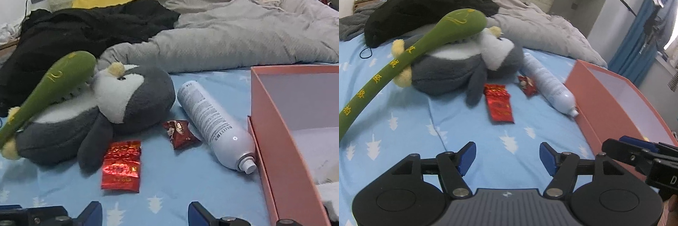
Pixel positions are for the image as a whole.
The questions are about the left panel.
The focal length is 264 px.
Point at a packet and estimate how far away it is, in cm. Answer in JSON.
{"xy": [121, 164], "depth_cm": 39.7}
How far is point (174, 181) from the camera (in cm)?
37.1
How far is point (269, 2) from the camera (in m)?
1.013
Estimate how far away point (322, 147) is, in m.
0.359
